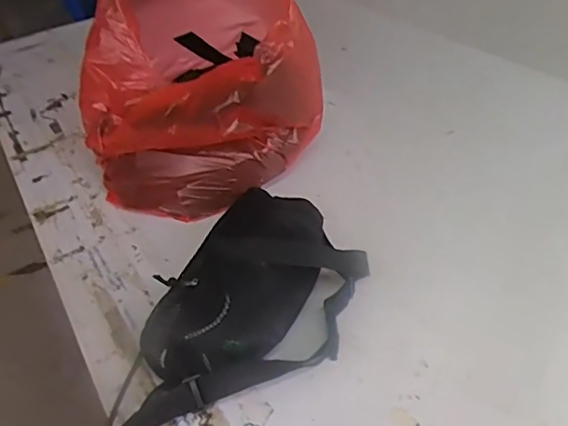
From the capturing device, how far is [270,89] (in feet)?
2.252

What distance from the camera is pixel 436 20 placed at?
4.591 feet

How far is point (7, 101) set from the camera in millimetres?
1227

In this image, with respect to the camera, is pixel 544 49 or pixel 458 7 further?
pixel 458 7

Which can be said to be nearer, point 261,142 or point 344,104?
point 261,142

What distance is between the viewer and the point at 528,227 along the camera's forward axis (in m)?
0.671

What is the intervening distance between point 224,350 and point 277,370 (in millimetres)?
56

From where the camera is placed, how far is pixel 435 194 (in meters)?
0.751

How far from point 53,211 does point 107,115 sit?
6.78 inches

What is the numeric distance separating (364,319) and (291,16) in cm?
36.9

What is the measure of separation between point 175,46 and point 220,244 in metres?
0.466

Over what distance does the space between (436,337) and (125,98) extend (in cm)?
57.8

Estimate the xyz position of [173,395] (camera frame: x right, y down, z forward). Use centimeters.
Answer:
(-10.1, 16.8, 51.0)

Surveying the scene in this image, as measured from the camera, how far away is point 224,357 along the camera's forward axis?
530mm

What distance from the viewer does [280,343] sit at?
1.808 ft

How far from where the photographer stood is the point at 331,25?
1566 millimetres

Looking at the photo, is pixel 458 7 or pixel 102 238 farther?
pixel 458 7

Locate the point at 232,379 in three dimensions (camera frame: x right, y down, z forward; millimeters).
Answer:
(-49, 159, 528)

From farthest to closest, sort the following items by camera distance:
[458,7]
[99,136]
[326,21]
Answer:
[326,21] → [458,7] → [99,136]

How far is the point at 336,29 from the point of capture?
1.561m

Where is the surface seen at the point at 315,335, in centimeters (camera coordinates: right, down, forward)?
(3.3, 12.6, 56.7)

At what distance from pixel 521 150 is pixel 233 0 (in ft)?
1.730

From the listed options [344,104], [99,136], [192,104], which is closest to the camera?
[192,104]
